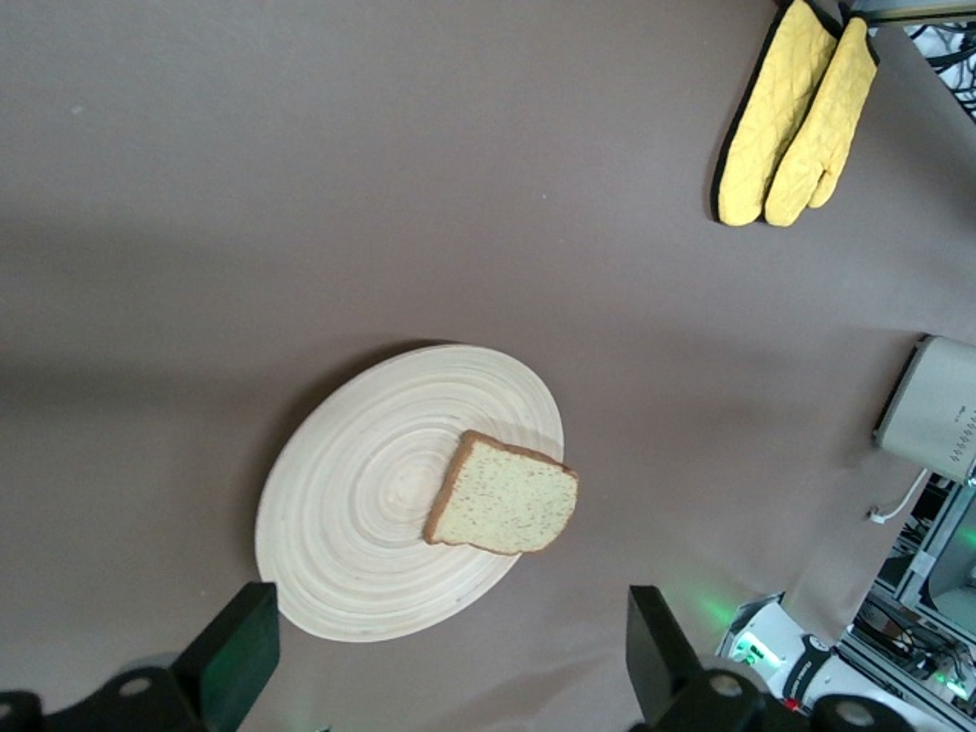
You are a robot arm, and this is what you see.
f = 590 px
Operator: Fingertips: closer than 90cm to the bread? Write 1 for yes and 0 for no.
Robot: 1
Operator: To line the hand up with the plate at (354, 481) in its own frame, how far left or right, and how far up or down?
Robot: left 10.9cm; down 6.1cm
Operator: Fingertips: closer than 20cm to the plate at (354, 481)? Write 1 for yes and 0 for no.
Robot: 0
